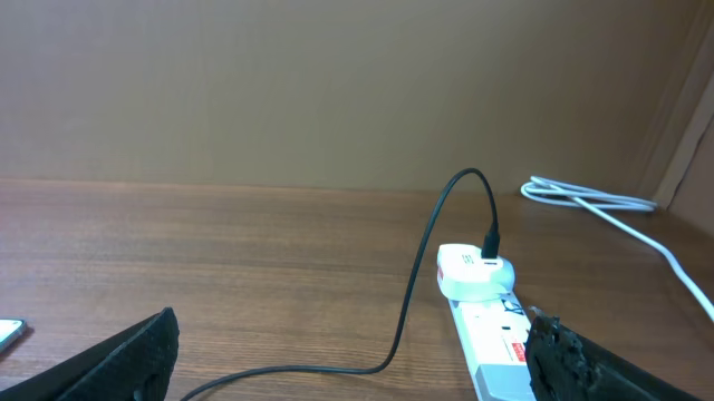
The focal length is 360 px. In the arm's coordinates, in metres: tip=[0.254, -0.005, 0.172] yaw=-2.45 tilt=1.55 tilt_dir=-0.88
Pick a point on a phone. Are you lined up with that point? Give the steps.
Phone: pixel (18, 326)
Spot straight below the gripper: below the image
Error right in the image ≈ -0.292 m
Error up in the image ≈ 0.168 m
Image right, in the arm's axes = (cos(yaw), sin(yaw)) = (cos(-2.45), sin(-2.45)) = (-0.770, -0.638)
Image up, in the arm's axes = (-sin(yaw), cos(yaw)) = (0.638, -0.770)
Move = error right · image right + error up · image up = -0.292 · (-0.770, -0.638) + 0.168 · (0.638, -0.770) = (0.332, 0.057) m
Target = tip + move = (0.254, -0.005) + (0.332, 0.057) = (0.586, 0.052) m
Length of the move = √(0.332² + 0.057²) = 0.337 m
Lined up (within 0.02 m)? 0.337 ≥ 0.02, so no
